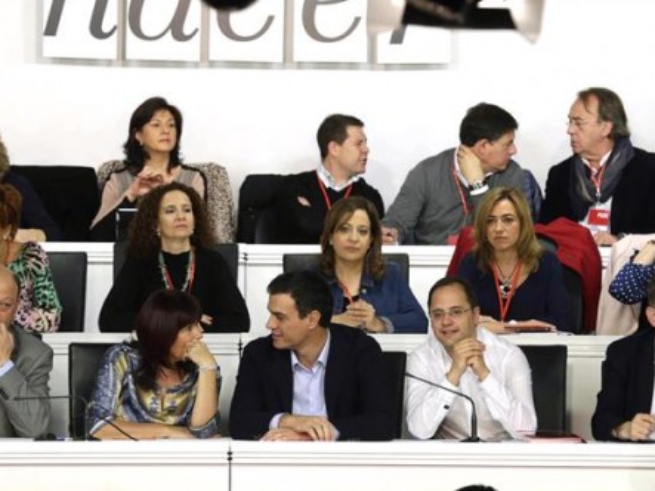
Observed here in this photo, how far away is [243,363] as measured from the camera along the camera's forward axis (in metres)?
14.2

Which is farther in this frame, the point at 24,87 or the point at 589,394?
the point at 24,87

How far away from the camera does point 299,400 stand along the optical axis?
14.2m

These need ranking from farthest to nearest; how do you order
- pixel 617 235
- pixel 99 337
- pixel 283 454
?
pixel 617 235, pixel 99 337, pixel 283 454

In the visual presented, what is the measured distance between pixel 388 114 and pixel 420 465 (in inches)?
338

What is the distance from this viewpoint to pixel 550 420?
1449cm

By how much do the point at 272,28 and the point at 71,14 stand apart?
3.35 feet

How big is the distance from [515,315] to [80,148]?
18.5ft

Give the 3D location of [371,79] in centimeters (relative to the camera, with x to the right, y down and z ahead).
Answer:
(23, -85, 2124)

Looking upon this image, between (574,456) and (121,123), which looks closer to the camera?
(574,456)

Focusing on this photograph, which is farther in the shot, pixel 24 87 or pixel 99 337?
pixel 24 87

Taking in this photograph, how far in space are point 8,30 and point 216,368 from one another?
7.32 meters

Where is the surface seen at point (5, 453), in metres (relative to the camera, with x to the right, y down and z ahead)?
(-0.98, 0.63, 12.57)

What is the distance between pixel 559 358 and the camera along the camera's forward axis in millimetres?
14580

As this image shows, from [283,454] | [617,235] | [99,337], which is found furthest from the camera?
[617,235]

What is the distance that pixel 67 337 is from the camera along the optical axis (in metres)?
15.3

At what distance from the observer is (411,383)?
559 inches

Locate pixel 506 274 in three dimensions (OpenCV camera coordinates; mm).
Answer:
(688, 111, 15978)

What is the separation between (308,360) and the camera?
46.9 ft

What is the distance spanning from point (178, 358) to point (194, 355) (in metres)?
0.06

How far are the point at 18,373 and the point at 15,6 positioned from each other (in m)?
7.29

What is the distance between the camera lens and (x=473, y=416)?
13204 mm

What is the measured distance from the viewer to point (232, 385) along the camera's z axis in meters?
15.1
